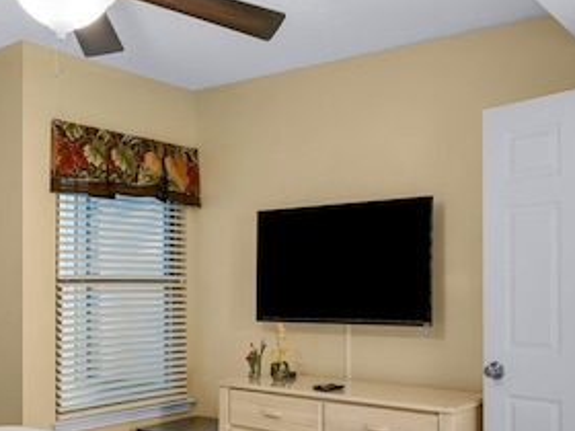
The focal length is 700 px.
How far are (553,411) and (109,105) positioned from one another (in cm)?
297

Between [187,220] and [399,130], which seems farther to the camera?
[187,220]

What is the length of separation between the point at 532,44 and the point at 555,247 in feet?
3.64

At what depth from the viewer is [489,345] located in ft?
10.4

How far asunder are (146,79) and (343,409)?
244cm

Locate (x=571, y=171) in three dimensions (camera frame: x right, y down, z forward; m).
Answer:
(1.18, -0.18, 2.95)

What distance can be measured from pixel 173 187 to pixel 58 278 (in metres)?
1.01

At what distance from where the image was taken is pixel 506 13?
347 cm

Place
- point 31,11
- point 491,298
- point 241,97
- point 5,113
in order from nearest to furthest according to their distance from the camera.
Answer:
point 31,11 < point 491,298 < point 5,113 < point 241,97

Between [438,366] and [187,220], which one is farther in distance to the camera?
[187,220]

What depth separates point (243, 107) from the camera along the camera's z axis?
462 cm

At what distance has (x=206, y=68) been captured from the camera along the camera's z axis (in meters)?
4.38

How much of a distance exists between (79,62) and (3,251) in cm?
115

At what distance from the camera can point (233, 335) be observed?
14.8 ft

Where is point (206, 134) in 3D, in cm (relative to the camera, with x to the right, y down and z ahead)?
(-55, -53, 480)

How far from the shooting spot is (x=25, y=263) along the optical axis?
3713 millimetres

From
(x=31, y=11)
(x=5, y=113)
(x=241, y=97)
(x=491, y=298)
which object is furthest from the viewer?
(x=241, y=97)

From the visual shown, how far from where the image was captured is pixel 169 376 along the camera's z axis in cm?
451

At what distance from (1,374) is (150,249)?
46.6 inches

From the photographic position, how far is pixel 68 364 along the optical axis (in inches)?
153

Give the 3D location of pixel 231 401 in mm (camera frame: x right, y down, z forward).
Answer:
(-315, 1036, 3815)

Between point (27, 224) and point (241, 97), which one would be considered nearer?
point (27, 224)

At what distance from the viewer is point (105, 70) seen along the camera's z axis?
426 centimetres
